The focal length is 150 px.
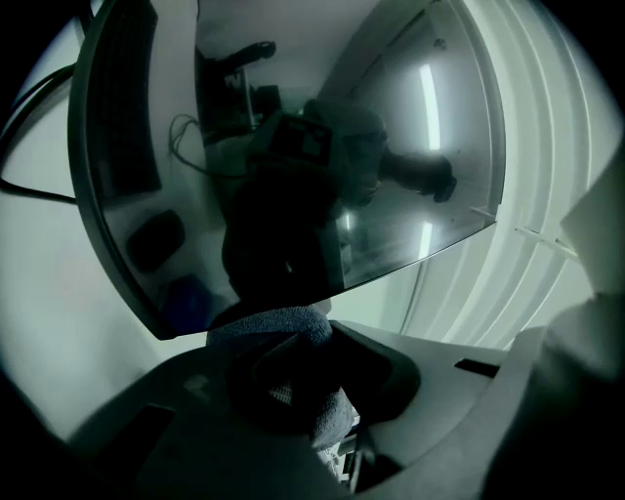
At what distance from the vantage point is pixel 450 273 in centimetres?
67.4

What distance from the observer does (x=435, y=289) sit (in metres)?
0.804

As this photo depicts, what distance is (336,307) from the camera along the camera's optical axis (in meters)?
0.724

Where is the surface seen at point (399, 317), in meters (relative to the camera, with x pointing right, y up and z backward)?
(0.711, -0.578, -1.056)

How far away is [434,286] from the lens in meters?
0.807

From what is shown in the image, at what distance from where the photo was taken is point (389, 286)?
80.5cm

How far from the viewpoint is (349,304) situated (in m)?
0.748

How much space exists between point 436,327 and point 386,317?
23.92 inches

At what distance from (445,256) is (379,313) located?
55.6 centimetres

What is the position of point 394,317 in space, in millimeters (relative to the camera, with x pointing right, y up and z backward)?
(628, -549, -1015)

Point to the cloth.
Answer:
(275,325)

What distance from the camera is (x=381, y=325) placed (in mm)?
996

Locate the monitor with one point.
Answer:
[294,137]

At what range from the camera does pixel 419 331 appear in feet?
3.278
